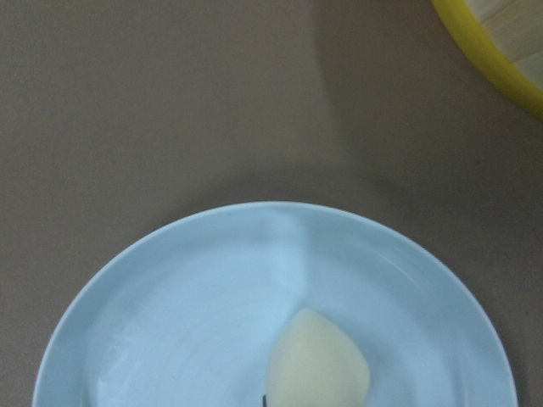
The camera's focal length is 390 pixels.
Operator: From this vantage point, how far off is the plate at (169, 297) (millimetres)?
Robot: 164
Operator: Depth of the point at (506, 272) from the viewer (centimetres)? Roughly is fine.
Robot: 17
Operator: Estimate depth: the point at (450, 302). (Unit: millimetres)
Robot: 155
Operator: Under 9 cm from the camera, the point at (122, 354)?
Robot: No.
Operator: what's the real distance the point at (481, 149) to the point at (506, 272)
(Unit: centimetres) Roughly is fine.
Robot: 5
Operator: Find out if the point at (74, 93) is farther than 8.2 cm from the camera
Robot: Yes.
